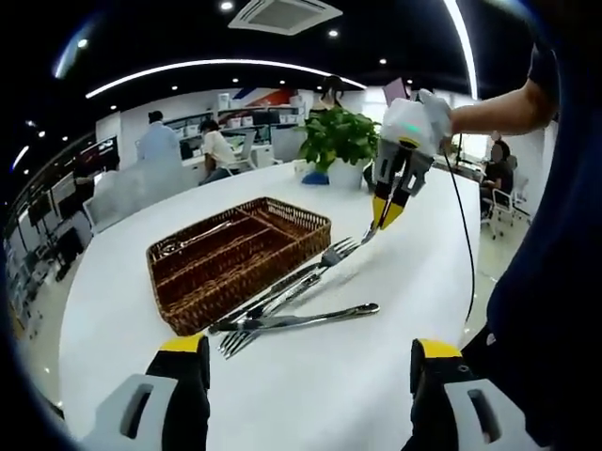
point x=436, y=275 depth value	32.1 cm
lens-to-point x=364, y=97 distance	422.6 cm
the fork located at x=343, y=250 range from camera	30.4 cm
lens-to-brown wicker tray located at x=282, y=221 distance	50.2 cm
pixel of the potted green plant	x=339, y=139
